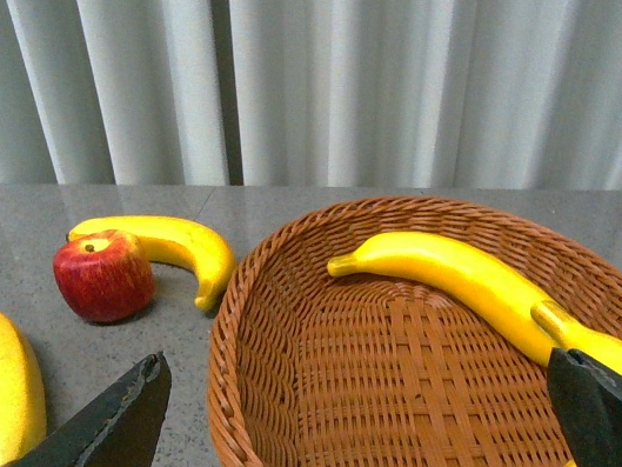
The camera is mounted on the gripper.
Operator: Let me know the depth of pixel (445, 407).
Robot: 10.9 inches.
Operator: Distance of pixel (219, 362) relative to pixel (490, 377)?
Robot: 7.0 inches.
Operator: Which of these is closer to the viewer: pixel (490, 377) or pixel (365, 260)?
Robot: Pixel (490, 377).
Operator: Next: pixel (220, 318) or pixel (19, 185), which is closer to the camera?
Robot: Pixel (220, 318).
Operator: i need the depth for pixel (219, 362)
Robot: 9.2 inches.
